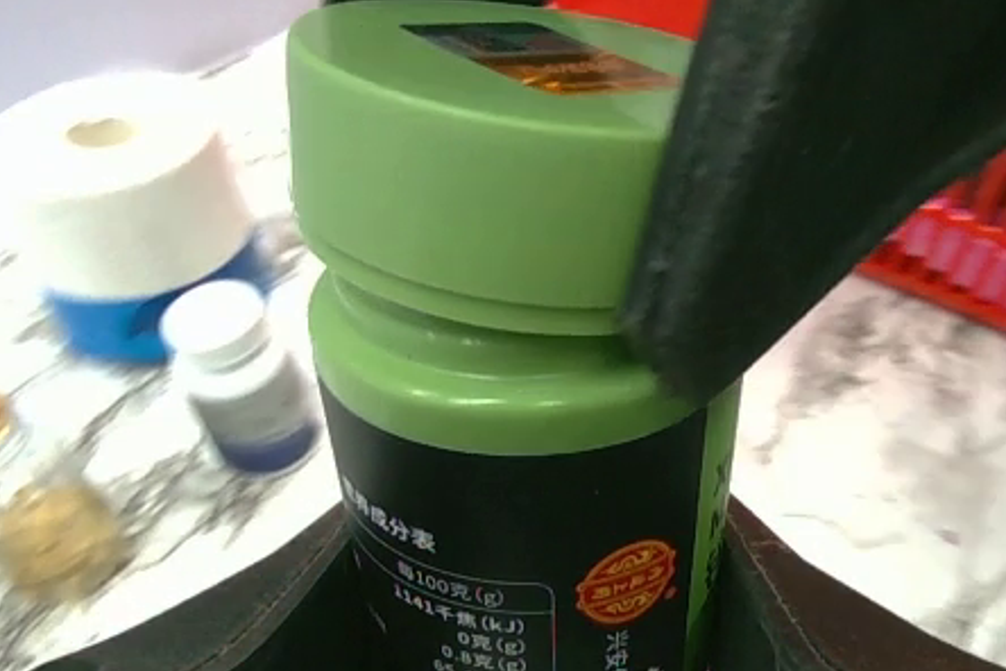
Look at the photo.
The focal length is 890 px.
### Does a tool sliding straight from the green bottle located at (538, 493) to the small white-capped bottle located at (250, 395) move toward the image's left edge?
yes

### Someone ordered these by distance from the lens, farthest first: the green bottle located at (538, 493), then the small white-capped bottle located at (250, 395). Is that wrong or correct?
wrong

### A hand reaching in from which edge of the photo is more likely to knock the small white-capped bottle located at (250, 395), right or left?
left

